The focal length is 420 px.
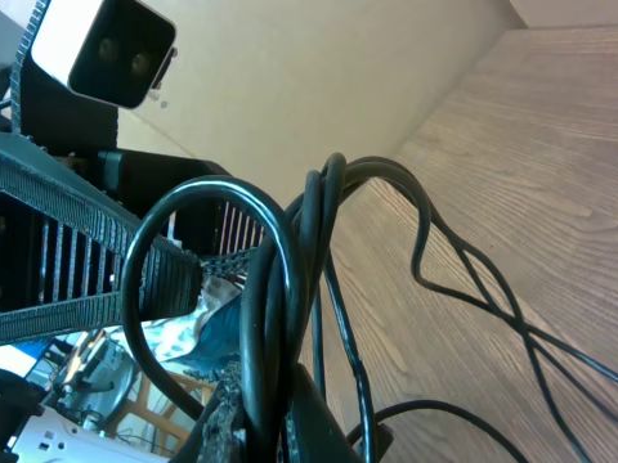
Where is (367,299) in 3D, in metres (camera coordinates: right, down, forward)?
(0.095, 0.112, 0.699)

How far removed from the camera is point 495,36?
0.865m

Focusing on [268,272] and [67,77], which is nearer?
[268,272]

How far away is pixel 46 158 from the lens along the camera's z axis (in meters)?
0.116

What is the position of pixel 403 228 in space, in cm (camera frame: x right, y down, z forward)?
(16.2, -0.6, 73.7)

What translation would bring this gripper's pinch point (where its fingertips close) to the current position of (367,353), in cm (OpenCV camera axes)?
(9.2, 14.6, 53.2)

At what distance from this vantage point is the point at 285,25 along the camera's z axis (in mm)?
782

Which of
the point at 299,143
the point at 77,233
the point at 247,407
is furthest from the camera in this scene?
the point at 299,143

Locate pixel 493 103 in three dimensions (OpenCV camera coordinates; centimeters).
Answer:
(31.9, -22.2, 74.4)

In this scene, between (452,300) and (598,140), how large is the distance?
10.39 inches

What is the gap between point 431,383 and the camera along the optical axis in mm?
512

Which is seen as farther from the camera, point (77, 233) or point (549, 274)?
point (549, 274)

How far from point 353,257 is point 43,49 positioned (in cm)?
68.9

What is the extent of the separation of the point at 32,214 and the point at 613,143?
0.604m

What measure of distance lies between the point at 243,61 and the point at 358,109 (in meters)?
0.254

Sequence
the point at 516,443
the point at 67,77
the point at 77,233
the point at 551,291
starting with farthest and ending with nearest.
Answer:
the point at 551,291, the point at 516,443, the point at 67,77, the point at 77,233

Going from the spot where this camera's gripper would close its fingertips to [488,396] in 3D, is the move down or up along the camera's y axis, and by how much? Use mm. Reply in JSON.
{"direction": "down", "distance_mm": 140}

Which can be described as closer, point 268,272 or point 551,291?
point 268,272

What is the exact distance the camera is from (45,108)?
161 millimetres

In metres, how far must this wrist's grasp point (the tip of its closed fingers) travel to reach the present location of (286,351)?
0.019

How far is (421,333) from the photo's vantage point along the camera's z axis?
567mm

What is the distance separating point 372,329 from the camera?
0.644 metres

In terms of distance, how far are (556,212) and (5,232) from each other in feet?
1.837

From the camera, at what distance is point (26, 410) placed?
360 millimetres

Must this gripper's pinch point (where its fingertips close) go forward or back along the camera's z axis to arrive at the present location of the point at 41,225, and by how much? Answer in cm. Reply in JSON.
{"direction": "forward", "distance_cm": 2.1}

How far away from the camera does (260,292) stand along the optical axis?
8.2cm

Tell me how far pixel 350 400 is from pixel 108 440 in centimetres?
32.5
